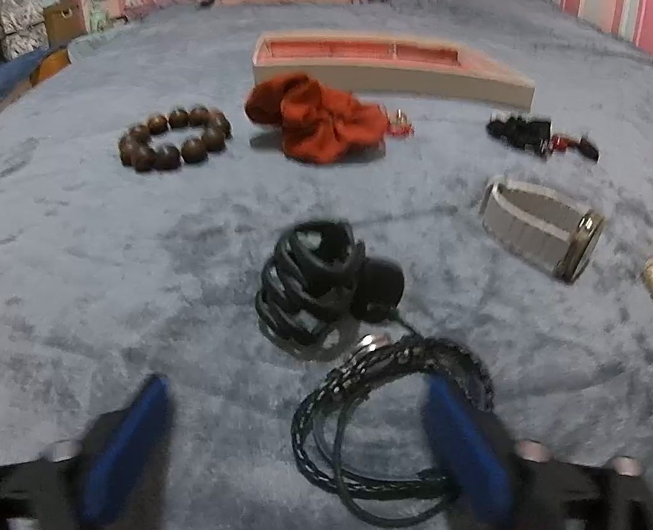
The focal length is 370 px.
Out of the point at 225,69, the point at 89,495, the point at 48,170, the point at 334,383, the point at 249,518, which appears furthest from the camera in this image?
the point at 225,69

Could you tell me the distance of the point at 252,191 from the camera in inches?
8.70

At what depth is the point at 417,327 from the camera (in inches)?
6.00

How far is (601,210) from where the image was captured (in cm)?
23.4

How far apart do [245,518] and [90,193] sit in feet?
0.75

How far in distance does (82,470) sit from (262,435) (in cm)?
6.4

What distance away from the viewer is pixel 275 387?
5.10 inches

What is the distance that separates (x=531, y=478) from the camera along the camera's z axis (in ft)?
0.20

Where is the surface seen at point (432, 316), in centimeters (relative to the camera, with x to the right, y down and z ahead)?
(4.6, 2.2, 15.6)

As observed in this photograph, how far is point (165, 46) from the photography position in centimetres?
63.0

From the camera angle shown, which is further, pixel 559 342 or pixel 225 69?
pixel 225 69

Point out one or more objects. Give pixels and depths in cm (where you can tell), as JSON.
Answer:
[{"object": "long beige jewelry tray", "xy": [386, 77], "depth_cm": 35.5}, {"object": "white-strap watch", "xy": [543, 231], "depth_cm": 17.3}, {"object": "black braided cord bracelet", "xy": [386, 418]}, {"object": "wooden bead bracelet", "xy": [173, 137]}, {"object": "red scrunchie", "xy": [319, 117], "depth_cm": 24.2}]

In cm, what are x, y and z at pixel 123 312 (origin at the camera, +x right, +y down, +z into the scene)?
(-9.0, 2.1, 14.8)

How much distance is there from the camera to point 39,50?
4.046 ft

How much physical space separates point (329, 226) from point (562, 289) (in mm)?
133

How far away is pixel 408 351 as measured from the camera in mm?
136

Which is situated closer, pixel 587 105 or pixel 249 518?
pixel 249 518

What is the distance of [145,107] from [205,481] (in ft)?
1.22
